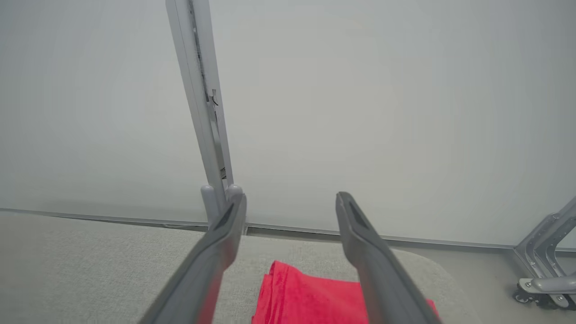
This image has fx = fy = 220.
The actual distance between the spot at pixel 479,145 and the spot at pixel 190,216 is close to 78 centimetres.
The camera is separated from the spot at pixel 157,278 by 28 centimetres.
From where the picture was taken, the spot at pixel 248,141 is about 54 centimetres away.
Seen from the camera, the spot at pixel 190,216 lies at a depth of 71 centimetres.
Checking the spot at pixel 165,201 against the spot at pixel 148,41, the farther from the camera turns out to be the spot at pixel 165,201.
Looking at the spot at pixel 479,145 and the spot at pixel 146,131, what sits nearer the lens is the spot at pixel 479,145.
